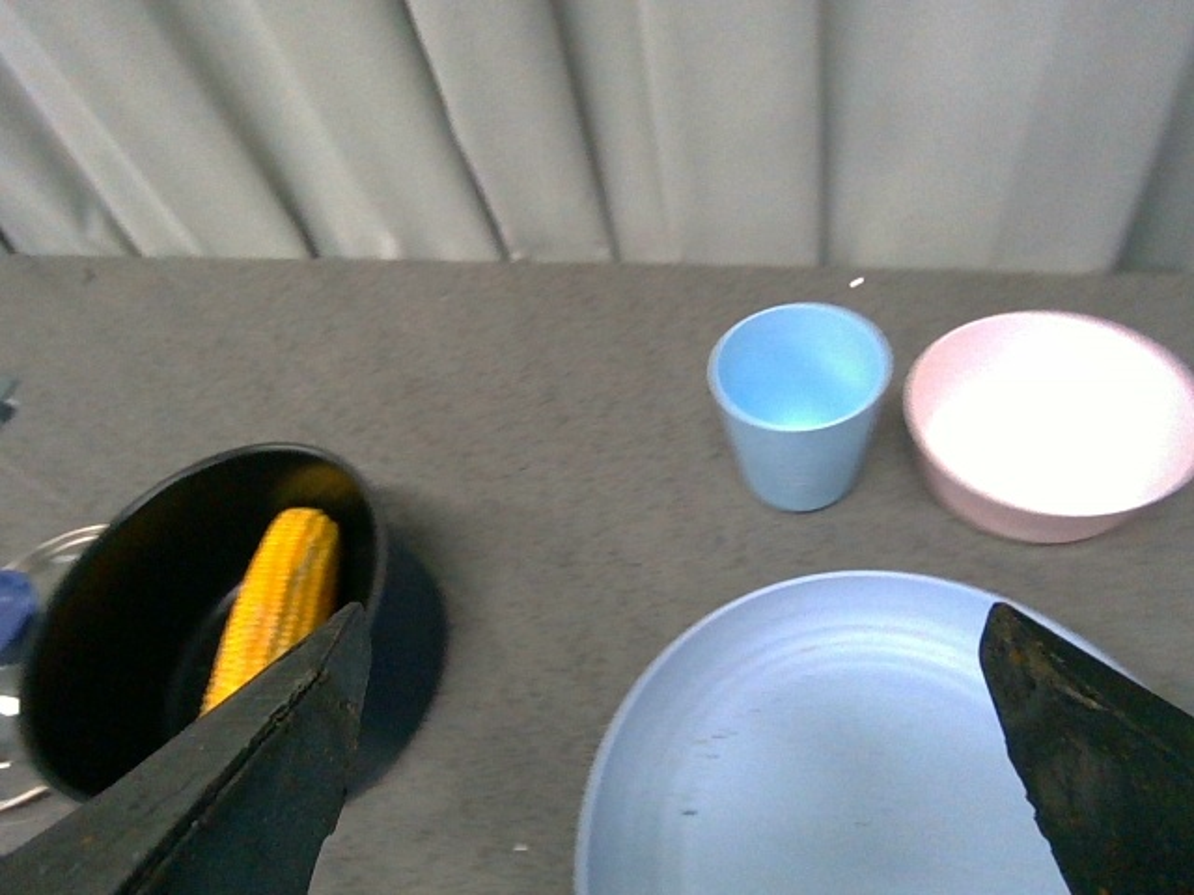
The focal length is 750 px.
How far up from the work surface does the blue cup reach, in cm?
Approx. 8.6 cm

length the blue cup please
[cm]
Approx. 10.0 cm

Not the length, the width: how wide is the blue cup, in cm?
Approx. 6.5 cm

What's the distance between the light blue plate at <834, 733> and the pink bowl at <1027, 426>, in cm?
Approx. 19.1 cm

